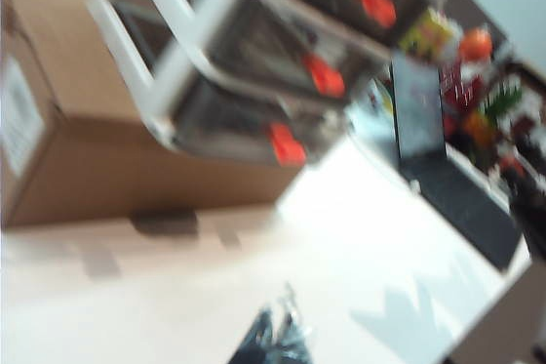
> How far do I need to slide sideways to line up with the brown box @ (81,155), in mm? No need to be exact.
left 121
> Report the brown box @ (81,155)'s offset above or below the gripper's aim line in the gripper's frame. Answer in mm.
down 39
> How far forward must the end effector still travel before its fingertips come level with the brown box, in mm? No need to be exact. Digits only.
144
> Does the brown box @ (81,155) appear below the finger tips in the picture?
no
